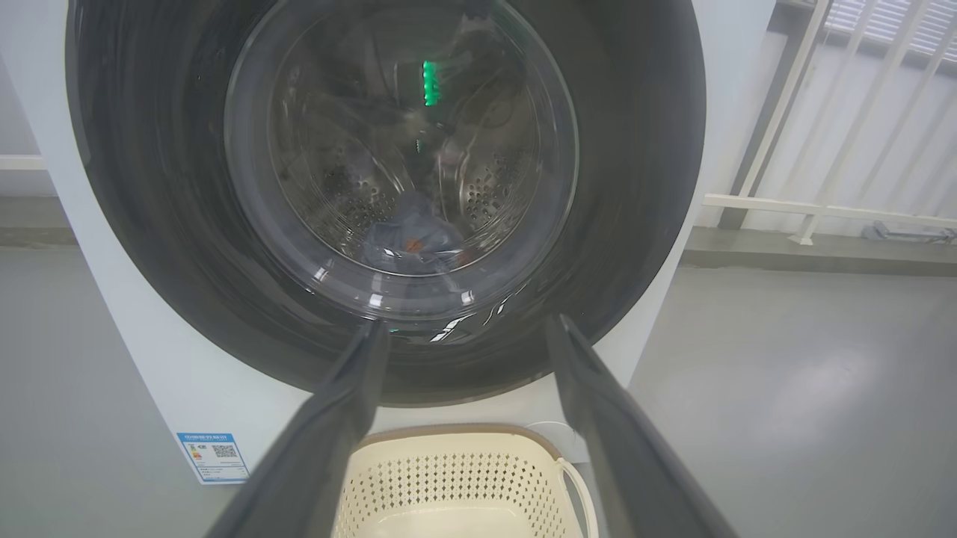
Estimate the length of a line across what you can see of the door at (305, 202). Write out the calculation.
Physical size ≈ 46.6 cm
Edges: (98, 202), (690, 202)
Size in the image = 690 - 98 = 592 px
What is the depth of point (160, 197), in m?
0.290
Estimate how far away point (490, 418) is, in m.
0.523
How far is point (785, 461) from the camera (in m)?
0.678
